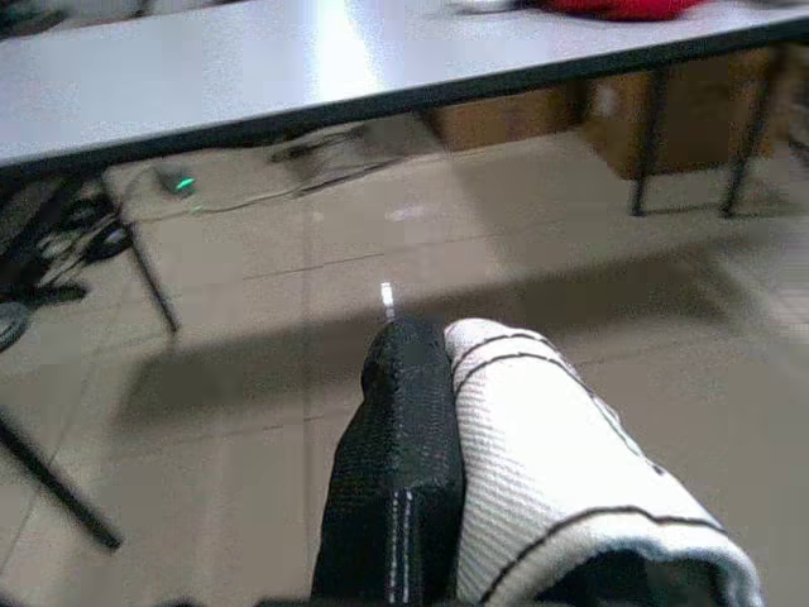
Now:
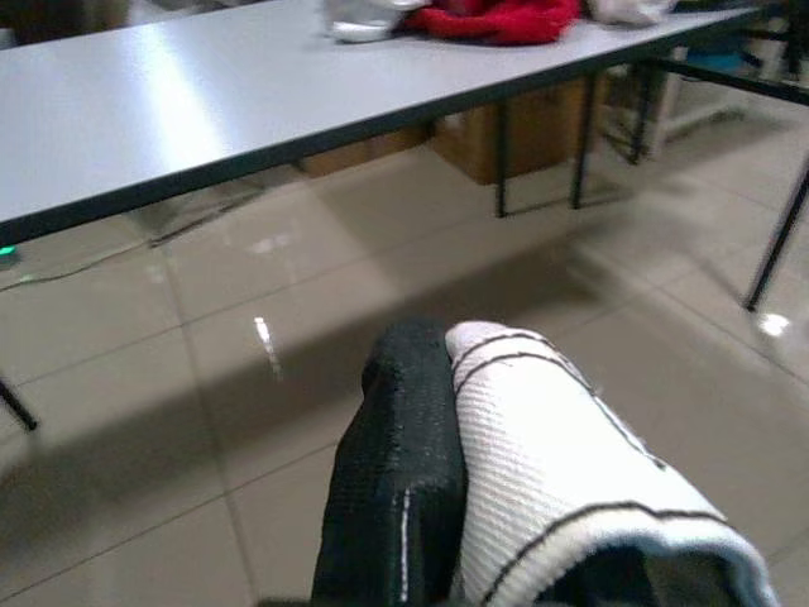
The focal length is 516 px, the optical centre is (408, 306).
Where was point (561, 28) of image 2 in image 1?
[688, 6]
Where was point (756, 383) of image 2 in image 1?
out of view
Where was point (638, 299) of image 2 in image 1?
[774, 326]
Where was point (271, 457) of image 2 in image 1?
[352, 399]
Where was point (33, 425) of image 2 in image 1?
[175, 328]
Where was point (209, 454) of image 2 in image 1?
[301, 384]
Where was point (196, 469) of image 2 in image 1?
[288, 394]
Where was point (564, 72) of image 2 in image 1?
[674, 51]
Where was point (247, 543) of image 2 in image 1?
[315, 467]
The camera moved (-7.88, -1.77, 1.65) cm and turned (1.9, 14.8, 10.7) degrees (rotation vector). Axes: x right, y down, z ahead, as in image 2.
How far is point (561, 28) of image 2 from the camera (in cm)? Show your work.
Same point in image 1: (688, 6)
Lens distortion: small
Without the rotation = (688, 6) rotated by (-1.9, -14.8, -10.7) degrees = (480, 22)
Disparity in x = 480 - 561 = -81 px
Pixels from centre = 480 - 408 = 72 px
Depth = (focal length · move right - pixels from centre · move ahead) / disparity = (516 · (-7.88) - 72 · 1.65) / (-81) = (-4066.08 - 118.8) / (-81) = -4184.88 / (-81) = 51.7 cm
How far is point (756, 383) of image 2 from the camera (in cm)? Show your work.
Same point in image 1: out of view, so can't triangulate
Depth ≈ 101.1 cm
